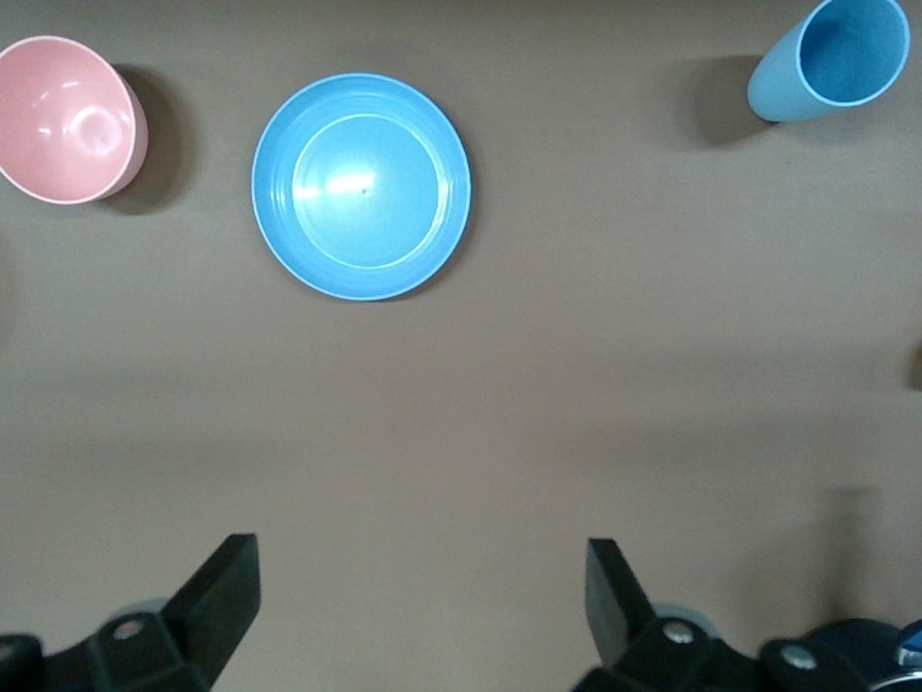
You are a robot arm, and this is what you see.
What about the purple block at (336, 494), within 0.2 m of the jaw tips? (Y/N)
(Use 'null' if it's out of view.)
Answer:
null
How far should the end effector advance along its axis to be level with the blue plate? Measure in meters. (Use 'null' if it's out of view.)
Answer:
0.375 m
